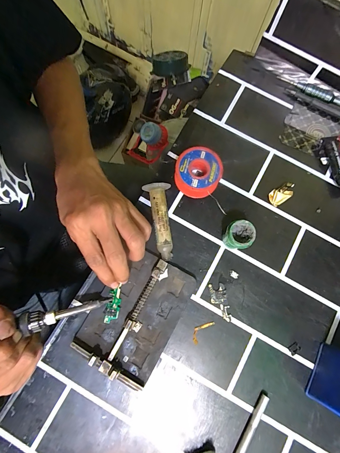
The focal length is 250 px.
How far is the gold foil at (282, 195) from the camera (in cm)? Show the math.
Edge pixels: (268, 200), (294, 185)
True size ≈ 3.8 cm
Size in pixels = √((294 - 268)² + (200 - 185)²) = 30 px
Depth = focal length · true size / size in pixels = 250 · 3.8 / 30 = 31.7 cm
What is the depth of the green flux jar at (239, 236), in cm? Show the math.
Edge pixels: (222, 236), (256, 236)
True size ≈ 3.8 cm
Size in pixels = 256 - 222 = 34 px
Depth = focal length · true size / size in pixels = 250 · 3.8 / 34 = 27.9 cm
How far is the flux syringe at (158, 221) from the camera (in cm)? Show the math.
Edge pixels: (160, 182), (163, 260)
True size ≈ 9.0 cm
Size in pixels = √((163 - 160)² + (260 - 182)²) = 78 px
Depth = focal length · true size / size in pixels = 250 · 9.0 / 78 = 28.8 cm
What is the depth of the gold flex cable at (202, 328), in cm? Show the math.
Edge pixels: (213, 321), (193, 343)
True size ≈ 3.2 cm
Size in pixels = √((213 - 193)² + (343 - 321)²) = 30 px
Depth = focal length · true size / size in pixels = 250 · 3.2 / 30 = 26.7 cm
